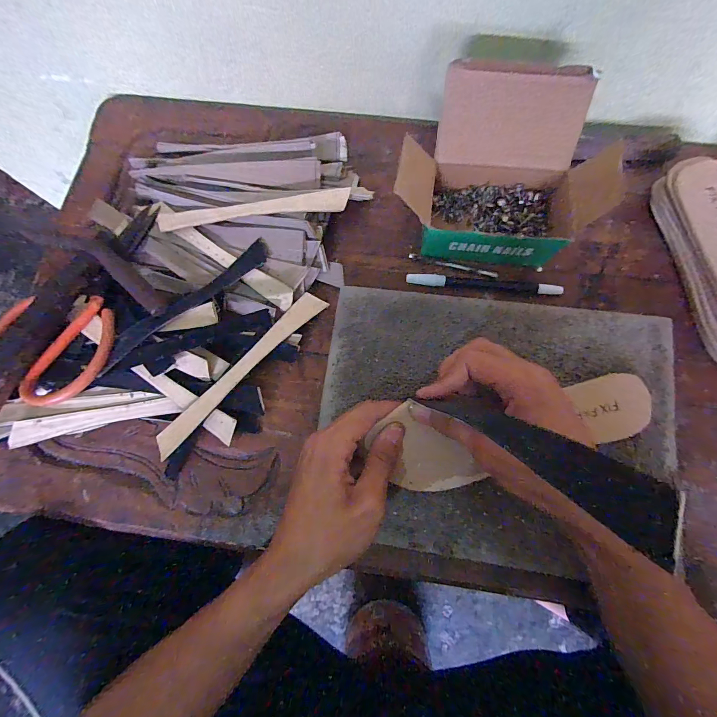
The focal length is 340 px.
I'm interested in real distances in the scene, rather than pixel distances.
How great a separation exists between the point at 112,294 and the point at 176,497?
18.9 cm

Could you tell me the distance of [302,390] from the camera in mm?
323

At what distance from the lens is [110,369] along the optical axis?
290 millimetres

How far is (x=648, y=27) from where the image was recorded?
0.280 meters

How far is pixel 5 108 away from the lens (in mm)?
471

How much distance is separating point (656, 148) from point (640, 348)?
209 mm

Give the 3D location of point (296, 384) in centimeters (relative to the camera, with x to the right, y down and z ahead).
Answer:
(-5.8, 2.4, 32.0)

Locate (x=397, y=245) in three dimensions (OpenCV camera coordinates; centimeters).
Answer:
(4.0, -11.4, 34.4)

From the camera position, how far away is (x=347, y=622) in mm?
641

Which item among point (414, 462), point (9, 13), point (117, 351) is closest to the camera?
point (414, 462)

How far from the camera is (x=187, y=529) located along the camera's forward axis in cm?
29.7

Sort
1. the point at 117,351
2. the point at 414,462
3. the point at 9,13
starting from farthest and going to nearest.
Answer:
the point at 9,13
the point at 117,351
the point at 414,462

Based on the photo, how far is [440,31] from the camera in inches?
11.82

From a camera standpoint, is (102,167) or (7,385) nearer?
(7,385)

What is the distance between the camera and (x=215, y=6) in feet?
1.020

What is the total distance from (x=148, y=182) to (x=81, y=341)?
177mm

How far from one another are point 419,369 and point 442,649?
62.0 cm

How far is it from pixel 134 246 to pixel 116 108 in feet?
0.726

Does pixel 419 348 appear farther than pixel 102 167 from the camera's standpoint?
No

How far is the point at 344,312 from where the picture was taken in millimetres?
313

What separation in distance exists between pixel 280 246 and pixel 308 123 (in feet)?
0.570

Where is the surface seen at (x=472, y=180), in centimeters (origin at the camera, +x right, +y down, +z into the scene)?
(11.0, -17.3, 33.1)
